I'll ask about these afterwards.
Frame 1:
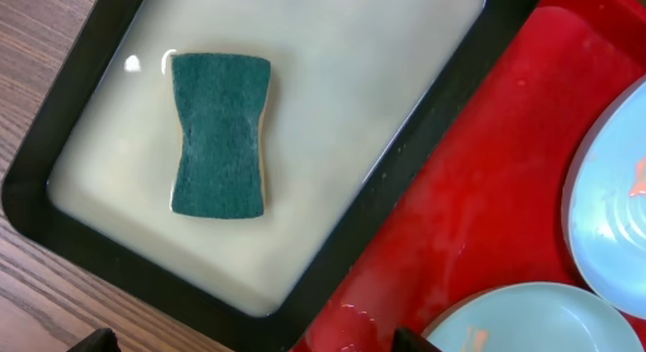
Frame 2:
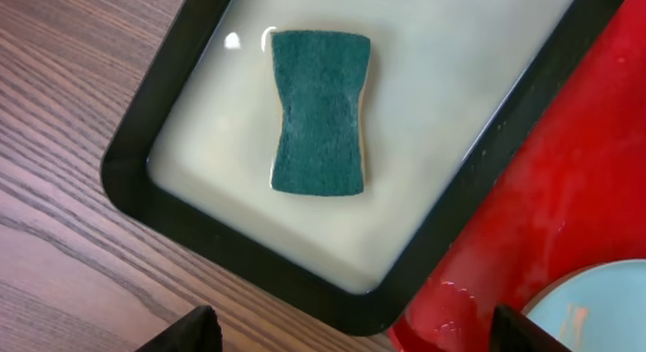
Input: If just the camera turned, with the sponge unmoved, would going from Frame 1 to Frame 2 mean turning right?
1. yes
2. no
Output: 2.
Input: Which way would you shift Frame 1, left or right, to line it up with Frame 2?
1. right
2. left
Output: 1.
